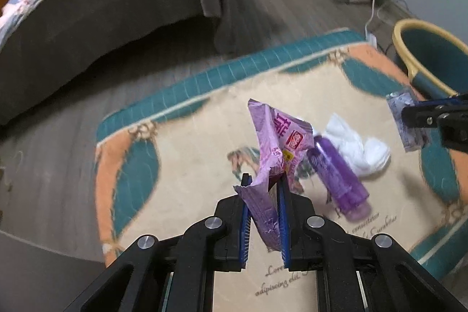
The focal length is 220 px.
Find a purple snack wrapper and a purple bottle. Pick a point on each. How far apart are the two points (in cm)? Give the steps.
Purple snack wrapper: at (274, 137), depth: about 13.3 cm
Purple bottle: at (348, 192), depth: about 19.8 cm
Offset in the image plane: about 9.5 cm
Depth offset = 19.8 - 13.3 = 6.5 cm
Straight-line distance = sqrt(offset in the image plane^2 + depth offset^2) = sqrt(9.5^2 + 6.5^2) = 11.5 cm
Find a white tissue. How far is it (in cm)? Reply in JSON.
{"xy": [366, 158], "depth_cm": 24.1}
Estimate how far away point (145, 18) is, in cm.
59.7
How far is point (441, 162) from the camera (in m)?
0.221
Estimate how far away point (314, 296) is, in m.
0.166
